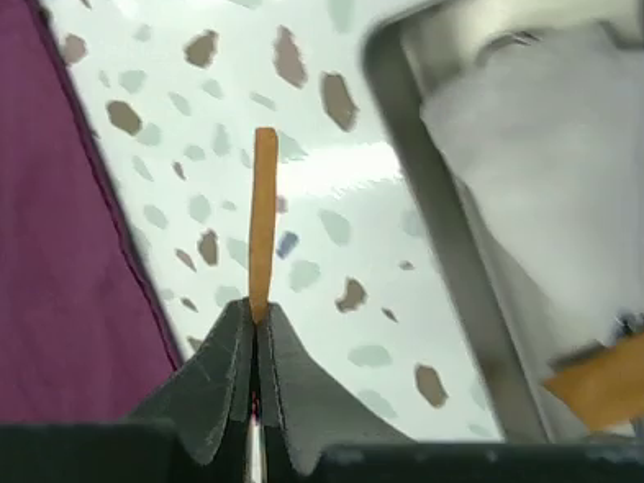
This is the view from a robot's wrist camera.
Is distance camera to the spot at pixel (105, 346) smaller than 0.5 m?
yes
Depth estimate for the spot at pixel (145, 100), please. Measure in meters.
roughly 0.270 m
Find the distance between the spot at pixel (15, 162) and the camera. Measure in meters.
roughly 0.341 m
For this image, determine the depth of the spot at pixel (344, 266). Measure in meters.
roughly 0.255 m
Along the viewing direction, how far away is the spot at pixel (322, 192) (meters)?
roughly 0.244 m
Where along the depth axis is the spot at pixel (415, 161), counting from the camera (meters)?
roughly 0.188 m
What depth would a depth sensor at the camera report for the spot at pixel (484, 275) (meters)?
roughly 0.218 m
